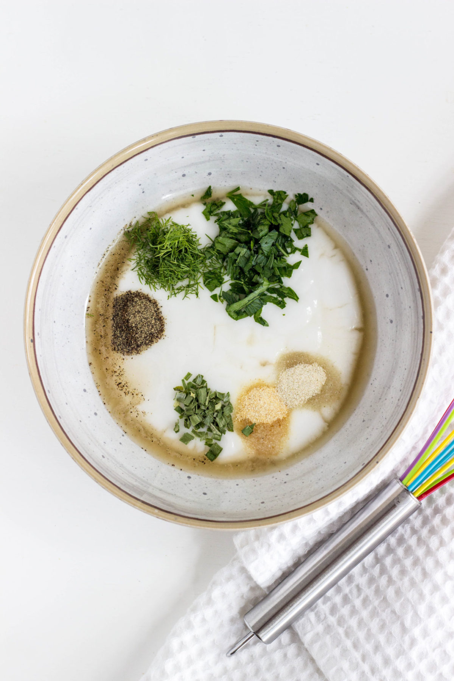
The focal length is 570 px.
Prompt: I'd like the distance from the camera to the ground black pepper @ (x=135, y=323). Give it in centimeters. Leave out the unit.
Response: 26.6

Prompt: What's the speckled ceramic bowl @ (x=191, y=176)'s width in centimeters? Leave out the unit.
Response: 18.1

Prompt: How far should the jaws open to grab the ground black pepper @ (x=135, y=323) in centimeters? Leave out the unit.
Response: 2.5

